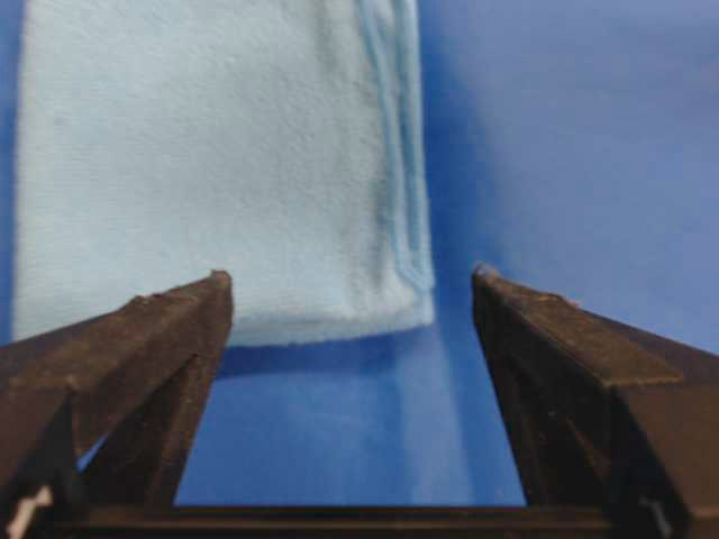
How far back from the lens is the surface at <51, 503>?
Somewhere near 8.7 cm.
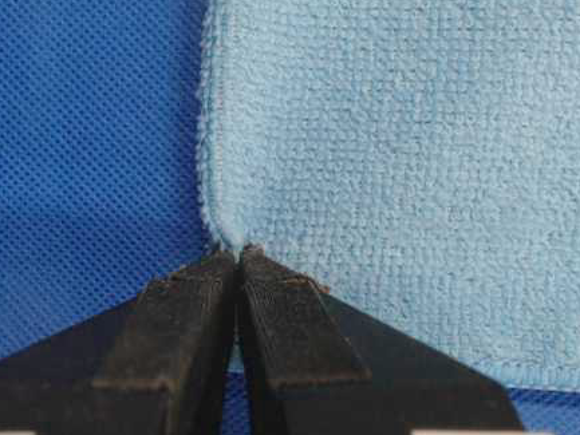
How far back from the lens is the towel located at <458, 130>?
Somewhere near 16.2 cm.
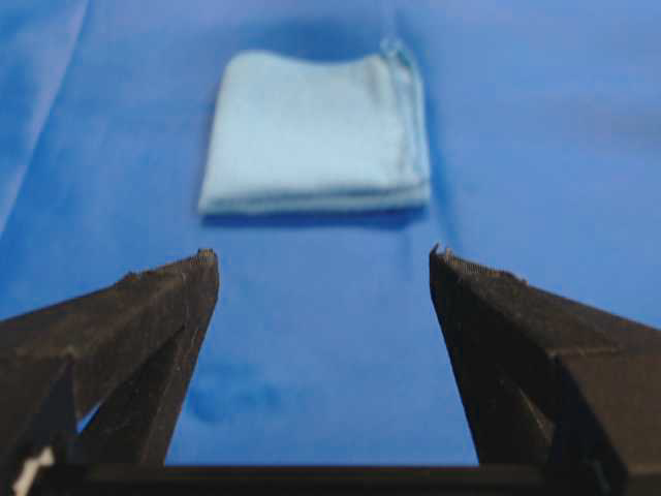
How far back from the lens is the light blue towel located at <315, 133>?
Somewhere near 44.3 cm.
